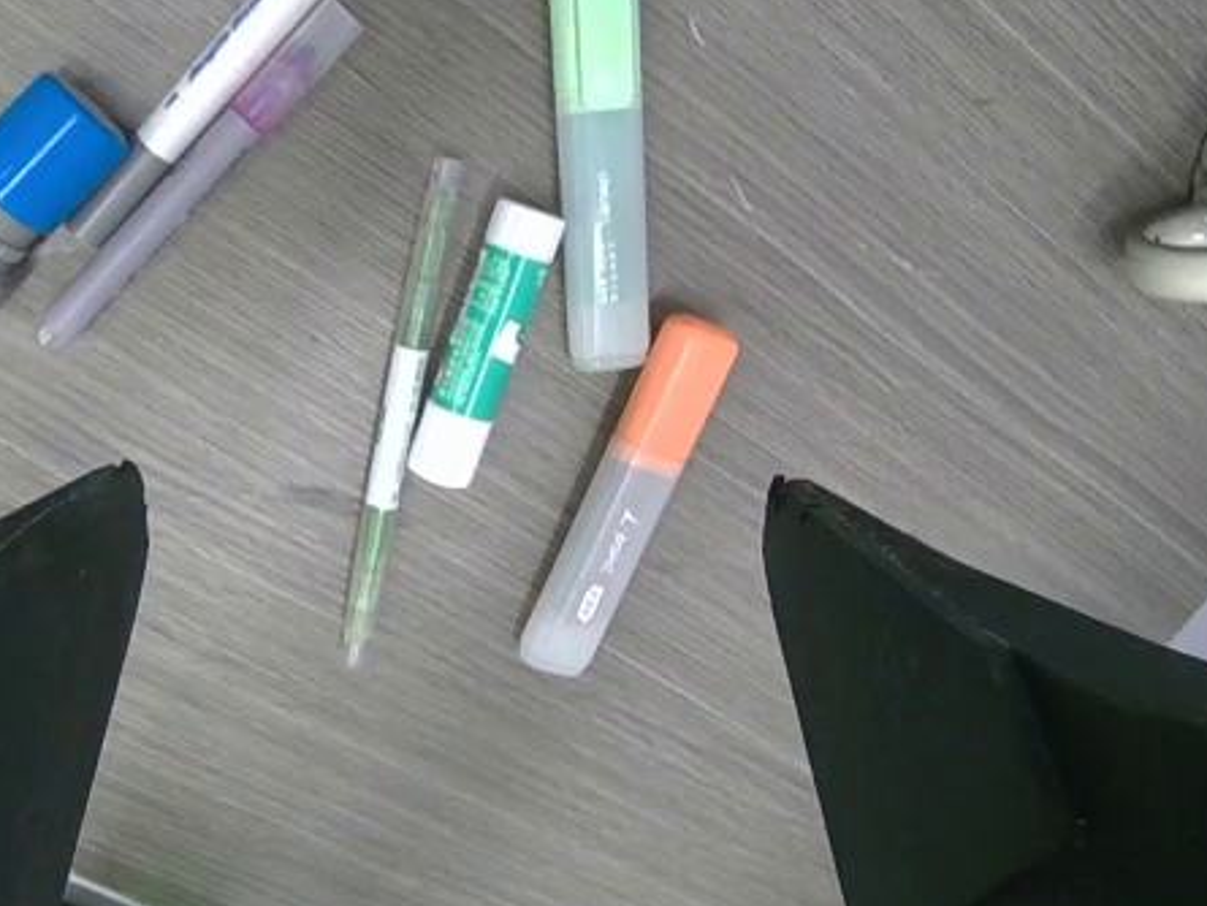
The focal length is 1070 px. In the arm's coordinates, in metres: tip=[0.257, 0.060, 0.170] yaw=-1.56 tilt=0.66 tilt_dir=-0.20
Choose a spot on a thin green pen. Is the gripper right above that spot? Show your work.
Thin green pen: at (421, 294)
Going straight down, the gripper lands at: (368, 307)
Error right in the picture ≈ 0.015 m
Error up in the picture ≈ 0.005 m
Picture right, in the arm's axes = (cos(yaw), sin(yaw)) = (cos(-1.56), sin(-1.56)) = (0.011, -1.000)
Picture up, in the arm's axes = (-sin(yaw), cos(yaw)) = (1.000, 0.011)
Move = error right × picture right + error up × picture up = 0.015 × (0.011, -1.000) + 0.005 × (1.000, 0.011) = (0.005, -0.015) m
Goal = tip + move = (0.257, 0.060) + (0.005, -0.015) = (0.262, 0.045) m
Length of the move = √(0.005² + (-0.015)²) = 0.016 m
Lined up (within 0.02 m)? 0.016 < 0.02, so yes
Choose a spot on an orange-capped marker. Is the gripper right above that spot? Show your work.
Orange-capped marker: at (687, 372)
Going straight down, the gripper lands at: (368, 307)
Error right in the picture ≈ 0.090 m
Error up in the picture ≈ -0.017 m
Picture right, in the arm's axes = (cos(yaw), sin(yaw)) = (cos(-1.56), sin(-1.56)) = (0.011, -1.000)
Picture up, in the arm's axes = (-sin(yaw), cos(yaw)) = (1.000, 0.011)
Move = error right × picture right + error up × picture up = 0.090 × (0.011, -1.000) + (-0.017) × (1.000, 0.011) = (-0.016, -0.090) m
Goal = tip + move = (0.257, 0.060) + (-0.016, -0.090) = (0.241, -0.030) m
Length of the move = √((-0.016)² + (-0.090)²) = 0.091 m
Lined up (within 0.02 m)? 0.091 ≥ 0.02, so no
